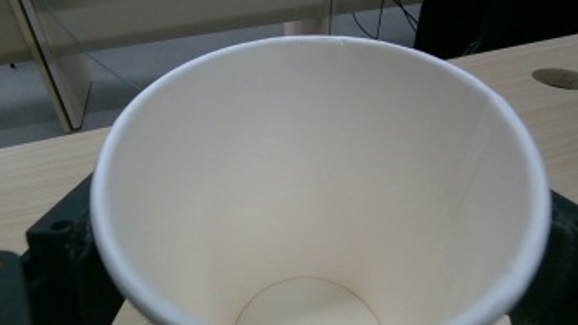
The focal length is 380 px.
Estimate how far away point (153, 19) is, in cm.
146.2
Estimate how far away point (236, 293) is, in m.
0.146
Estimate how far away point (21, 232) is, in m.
0.225
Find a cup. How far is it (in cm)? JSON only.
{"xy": [317, 197], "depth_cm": 13.1}
